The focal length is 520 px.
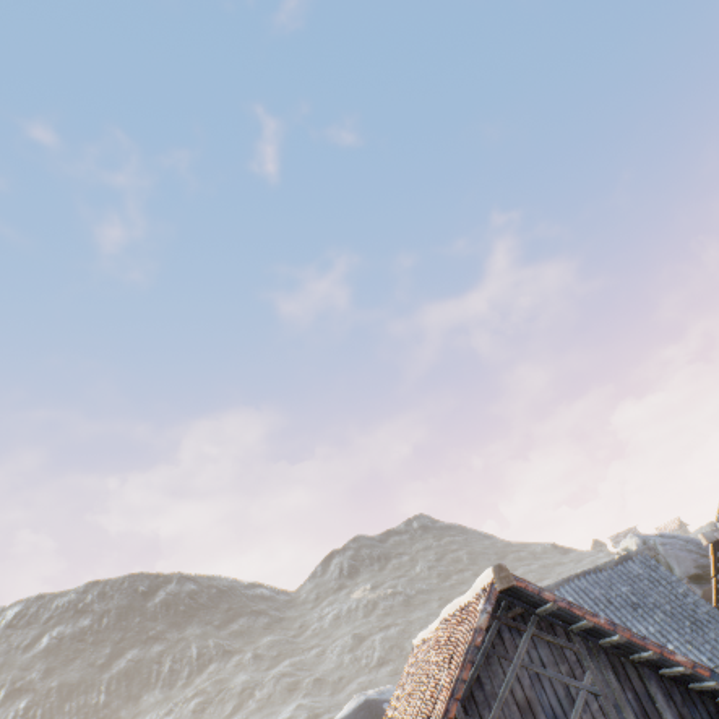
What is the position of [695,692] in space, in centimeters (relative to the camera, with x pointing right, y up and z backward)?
(467, -464, -627)

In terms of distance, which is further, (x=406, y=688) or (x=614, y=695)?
(x=406, y=688)

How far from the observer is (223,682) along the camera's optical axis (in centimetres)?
7189

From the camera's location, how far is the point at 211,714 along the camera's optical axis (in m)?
62.6

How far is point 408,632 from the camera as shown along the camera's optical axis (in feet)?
240

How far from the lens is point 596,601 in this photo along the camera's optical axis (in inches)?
511

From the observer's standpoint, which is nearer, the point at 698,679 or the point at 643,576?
the point at 698,679

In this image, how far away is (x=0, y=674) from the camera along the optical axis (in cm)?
8115

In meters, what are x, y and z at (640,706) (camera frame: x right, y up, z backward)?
(3.82, -4.73, -6.19)

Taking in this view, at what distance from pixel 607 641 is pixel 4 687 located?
101 meters

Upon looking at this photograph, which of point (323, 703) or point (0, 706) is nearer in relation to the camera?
point (323, 703)

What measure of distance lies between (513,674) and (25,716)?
93022 millimetres

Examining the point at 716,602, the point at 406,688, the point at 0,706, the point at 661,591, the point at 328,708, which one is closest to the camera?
the point at 406,688

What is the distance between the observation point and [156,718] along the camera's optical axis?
6802 cm

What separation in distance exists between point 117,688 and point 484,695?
91.4 meters

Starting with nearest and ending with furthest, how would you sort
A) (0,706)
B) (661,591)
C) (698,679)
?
(698,679) < (661,591) < (0,706)

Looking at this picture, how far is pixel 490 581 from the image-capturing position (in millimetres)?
6548

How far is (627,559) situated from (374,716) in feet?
74.1

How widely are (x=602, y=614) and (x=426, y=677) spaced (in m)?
7.03

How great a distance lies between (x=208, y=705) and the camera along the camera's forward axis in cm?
6594

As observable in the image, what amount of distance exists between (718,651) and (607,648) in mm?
7134

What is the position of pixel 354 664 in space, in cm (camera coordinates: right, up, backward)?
(-41, -4179, -6702)

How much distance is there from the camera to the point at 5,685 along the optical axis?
78387 millimetres
